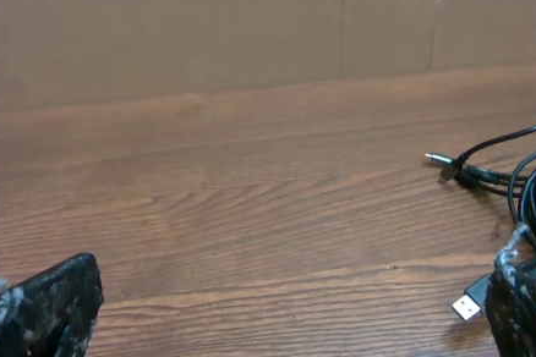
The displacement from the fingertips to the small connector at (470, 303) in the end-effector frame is 4.2in to the right, 4.9in down and 4.0in forward.
